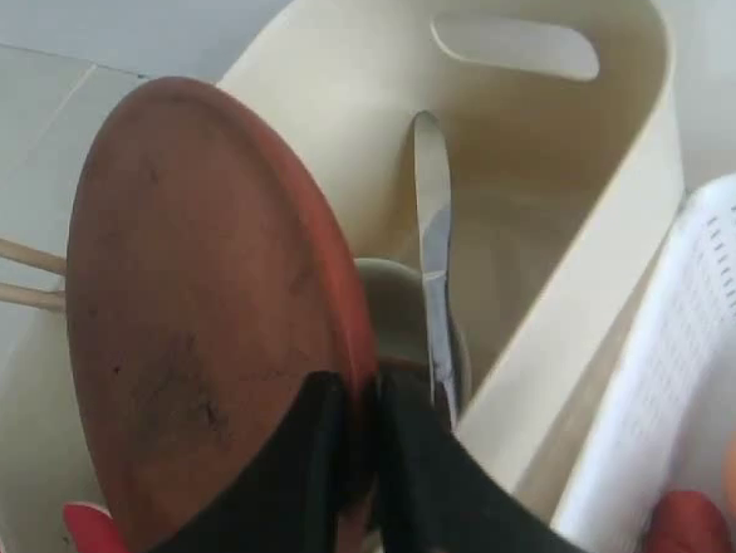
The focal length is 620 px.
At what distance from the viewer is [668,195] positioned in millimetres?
189

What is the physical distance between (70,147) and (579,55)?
0.567 metres

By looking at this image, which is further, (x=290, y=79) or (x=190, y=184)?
(x=290, y=79)

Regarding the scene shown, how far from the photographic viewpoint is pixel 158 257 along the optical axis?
16.1cm

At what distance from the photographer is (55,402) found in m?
0.245

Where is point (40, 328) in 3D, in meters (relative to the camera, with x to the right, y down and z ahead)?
(-0.130, 0.021, 0.247)

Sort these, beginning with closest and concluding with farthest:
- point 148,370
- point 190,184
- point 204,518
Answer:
point 204,518 < point 190,184 < point 148,370

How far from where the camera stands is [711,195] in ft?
0.609

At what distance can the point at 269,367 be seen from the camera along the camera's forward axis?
131 mm

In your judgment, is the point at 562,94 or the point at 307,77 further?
the point at 307,77

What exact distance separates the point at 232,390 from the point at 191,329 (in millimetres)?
21

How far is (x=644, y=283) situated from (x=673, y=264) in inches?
0.41

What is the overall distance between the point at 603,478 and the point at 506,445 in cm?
3.8

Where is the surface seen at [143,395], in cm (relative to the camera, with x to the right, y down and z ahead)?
(-6.3, 3.3, 17.7)

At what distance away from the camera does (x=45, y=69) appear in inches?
30.35

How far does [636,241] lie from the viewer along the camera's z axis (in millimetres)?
179

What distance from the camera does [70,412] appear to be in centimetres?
24.9

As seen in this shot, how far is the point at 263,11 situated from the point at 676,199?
1.229ft

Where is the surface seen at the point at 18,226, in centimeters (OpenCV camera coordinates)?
(-34.7, -4.9, 61.2)

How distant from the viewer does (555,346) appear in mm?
159

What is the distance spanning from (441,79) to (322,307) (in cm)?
19.3

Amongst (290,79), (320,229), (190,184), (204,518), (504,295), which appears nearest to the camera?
(204,518)
